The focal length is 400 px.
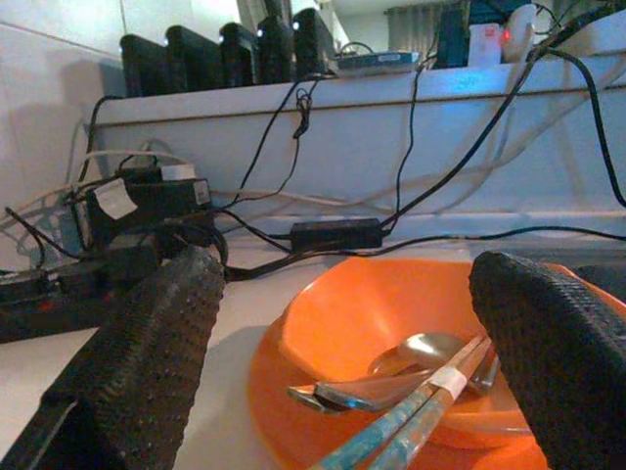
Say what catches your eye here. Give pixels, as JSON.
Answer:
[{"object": "spoon", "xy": [391, 378]}]

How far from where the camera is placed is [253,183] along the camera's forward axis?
0.628 m

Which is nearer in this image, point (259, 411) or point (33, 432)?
point (33, 432)

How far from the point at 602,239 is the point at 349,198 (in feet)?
1.128

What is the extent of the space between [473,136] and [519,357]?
1.678 ft

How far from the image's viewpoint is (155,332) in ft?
0.216

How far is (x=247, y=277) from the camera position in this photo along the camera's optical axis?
1.547ft

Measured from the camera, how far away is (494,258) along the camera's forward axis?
9.2 centimetres

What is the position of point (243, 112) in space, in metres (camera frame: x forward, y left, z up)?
(0.600, 0.108, 0.186)

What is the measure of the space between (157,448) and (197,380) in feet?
0.059

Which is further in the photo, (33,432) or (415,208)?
(415,208)

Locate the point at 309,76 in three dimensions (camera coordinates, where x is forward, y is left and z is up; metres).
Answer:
(0.566, 0.007, 0.226)

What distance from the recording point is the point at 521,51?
19.92 inches

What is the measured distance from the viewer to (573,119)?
0.504 meters

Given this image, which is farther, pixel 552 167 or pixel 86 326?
pixel 552 167

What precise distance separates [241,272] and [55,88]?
43.9cm

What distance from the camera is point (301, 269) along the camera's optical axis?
19.52 inches

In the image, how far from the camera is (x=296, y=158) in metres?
0.601
